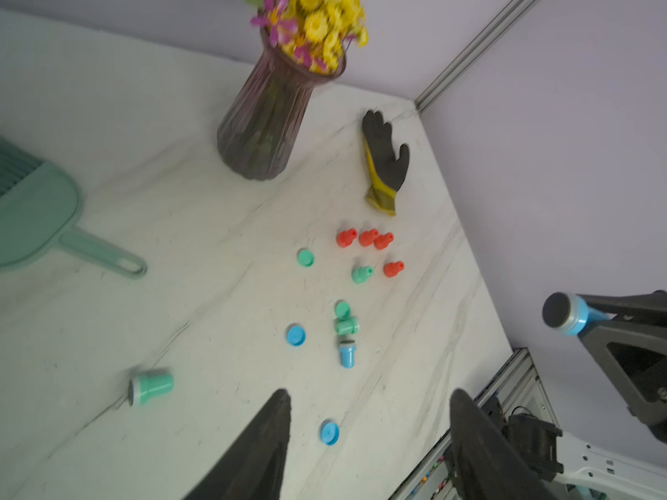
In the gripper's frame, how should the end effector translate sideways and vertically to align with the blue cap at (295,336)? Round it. It's 11 centimetres left and 20 centimetres down in the gripper's frame.
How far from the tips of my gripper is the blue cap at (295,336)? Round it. Looks like 34 centimetres.
